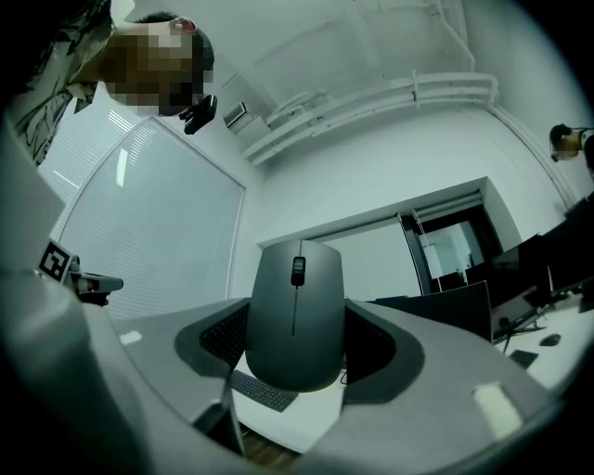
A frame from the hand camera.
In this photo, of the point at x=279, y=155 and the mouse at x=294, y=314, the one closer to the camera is the mouse at x=294, y=314.
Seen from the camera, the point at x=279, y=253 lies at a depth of 0.10 m.
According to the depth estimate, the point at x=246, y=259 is 1.27 m from the camera.
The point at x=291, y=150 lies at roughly 1.85 m from the camera.
